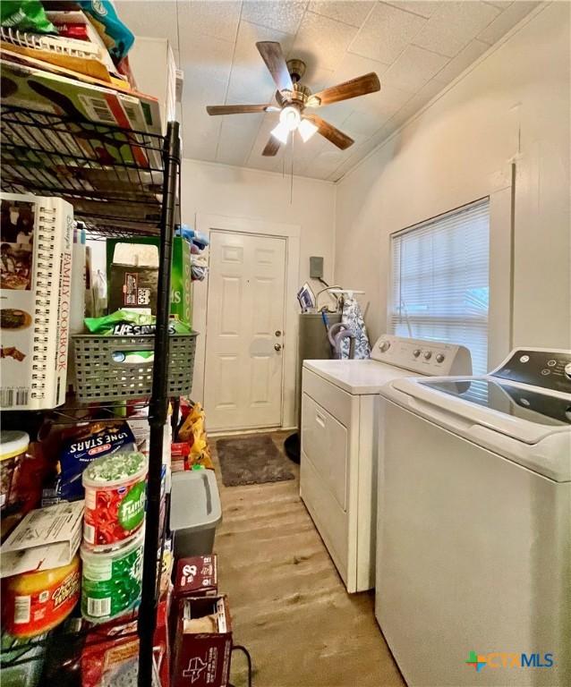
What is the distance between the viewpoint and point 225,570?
59.2 inches

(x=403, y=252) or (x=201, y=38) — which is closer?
(x=201, y=38)

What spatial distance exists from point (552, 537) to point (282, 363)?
9.22 ft

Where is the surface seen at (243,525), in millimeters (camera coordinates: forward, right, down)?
(1819, -252, 1101)

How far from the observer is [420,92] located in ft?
6.35

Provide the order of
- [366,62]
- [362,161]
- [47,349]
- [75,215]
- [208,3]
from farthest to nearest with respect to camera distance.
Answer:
[362,161], [366,62], [208,3], [75,215], [47,349]

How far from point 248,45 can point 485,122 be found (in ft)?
4.42

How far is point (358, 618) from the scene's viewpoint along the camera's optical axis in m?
1.27

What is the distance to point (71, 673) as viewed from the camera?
60 cm

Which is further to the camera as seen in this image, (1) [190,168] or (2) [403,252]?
(1) [190,168]

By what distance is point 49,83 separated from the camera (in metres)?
0.52

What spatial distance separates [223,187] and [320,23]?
1.75 m

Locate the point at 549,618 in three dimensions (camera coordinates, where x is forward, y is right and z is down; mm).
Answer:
(588, 517, 538)

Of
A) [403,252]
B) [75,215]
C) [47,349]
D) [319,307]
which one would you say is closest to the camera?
[47,349]

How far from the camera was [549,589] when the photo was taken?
1.93ft

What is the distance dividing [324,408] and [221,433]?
1868mm

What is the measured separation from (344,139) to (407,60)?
0.50m

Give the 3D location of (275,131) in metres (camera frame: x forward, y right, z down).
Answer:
(1.92, -0.07, -1.35)

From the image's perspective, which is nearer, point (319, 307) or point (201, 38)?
point (201, 38)

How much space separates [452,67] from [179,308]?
2.12 meters

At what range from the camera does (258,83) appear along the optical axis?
193 centimetres

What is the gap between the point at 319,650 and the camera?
115 cm

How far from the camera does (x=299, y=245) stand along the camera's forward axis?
130 inches
